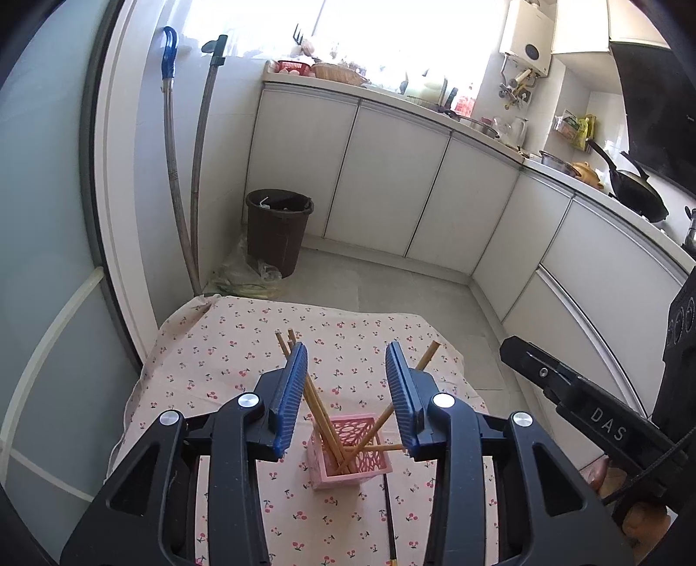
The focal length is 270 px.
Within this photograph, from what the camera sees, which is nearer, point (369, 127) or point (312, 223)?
point (369, 127)

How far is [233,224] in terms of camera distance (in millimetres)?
1037

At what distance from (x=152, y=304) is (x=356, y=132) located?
938 millimetres

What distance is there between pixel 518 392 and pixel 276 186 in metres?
1.33

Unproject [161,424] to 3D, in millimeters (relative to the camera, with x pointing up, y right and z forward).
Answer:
(-44, -59, 60)

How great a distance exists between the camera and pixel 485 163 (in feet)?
3.31

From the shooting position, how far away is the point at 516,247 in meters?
1.01

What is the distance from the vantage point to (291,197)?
106.3 centimetres

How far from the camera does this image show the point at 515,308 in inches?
38.20

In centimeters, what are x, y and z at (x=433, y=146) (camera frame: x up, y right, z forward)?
(57.7, 35.7, 98.4)

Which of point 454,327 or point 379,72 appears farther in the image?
point 379,72

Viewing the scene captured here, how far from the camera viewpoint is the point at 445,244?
4.121ft

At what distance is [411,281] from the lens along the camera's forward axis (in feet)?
4.28

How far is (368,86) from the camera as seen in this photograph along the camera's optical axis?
1228 millimetres

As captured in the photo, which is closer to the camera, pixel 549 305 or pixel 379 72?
pixel 549 305

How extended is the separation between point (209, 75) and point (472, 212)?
1174mm

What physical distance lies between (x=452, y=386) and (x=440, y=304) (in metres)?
0.78

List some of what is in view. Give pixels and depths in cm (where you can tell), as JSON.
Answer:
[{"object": "brown bin", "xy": [279, 231], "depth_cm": 90.8}, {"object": "pink holder", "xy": [350, 453], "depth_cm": 27.1}, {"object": "dark chopstick", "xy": [389, 514]}, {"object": "cherry-print cloth", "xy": [226, 348], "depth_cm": 42.3}]
